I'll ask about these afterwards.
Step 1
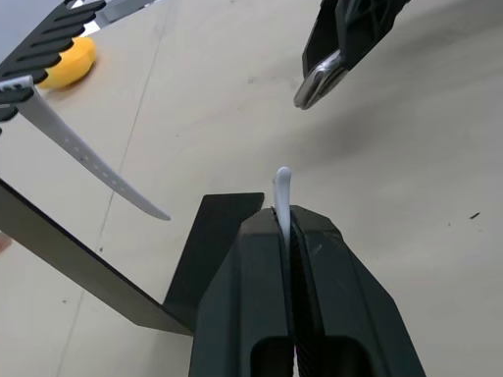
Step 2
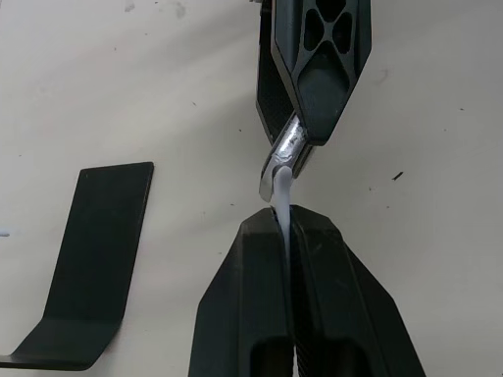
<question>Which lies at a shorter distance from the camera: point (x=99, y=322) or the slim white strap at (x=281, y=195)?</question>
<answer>The slim white strap at (x=281, y=195).</answer>
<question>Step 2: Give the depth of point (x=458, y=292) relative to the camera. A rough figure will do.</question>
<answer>156 millimeters.</answer>
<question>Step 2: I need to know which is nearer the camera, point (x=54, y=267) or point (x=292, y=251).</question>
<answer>Point (x=292, y=251).</answer>
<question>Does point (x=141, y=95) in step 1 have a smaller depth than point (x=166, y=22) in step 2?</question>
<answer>No.</answer>
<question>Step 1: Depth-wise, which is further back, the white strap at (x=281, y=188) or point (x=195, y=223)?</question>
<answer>Point (x=195, y=223).</answer>
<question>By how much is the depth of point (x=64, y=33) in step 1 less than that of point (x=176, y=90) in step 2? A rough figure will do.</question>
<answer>113 millimeters.</answer>
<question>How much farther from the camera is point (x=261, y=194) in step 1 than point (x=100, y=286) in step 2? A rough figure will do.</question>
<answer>83 millimeters.</answer>
